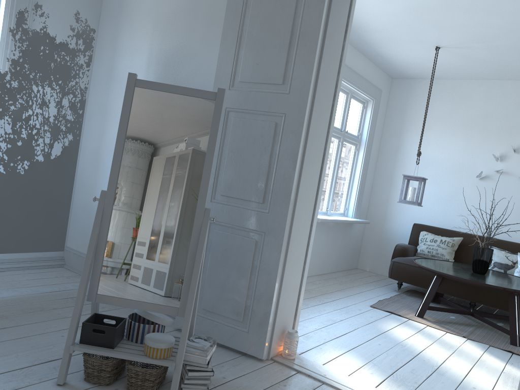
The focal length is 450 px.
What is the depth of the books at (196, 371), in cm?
225.9
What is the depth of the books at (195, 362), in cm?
224.8
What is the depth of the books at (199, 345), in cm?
224.2
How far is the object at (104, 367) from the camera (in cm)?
223.6
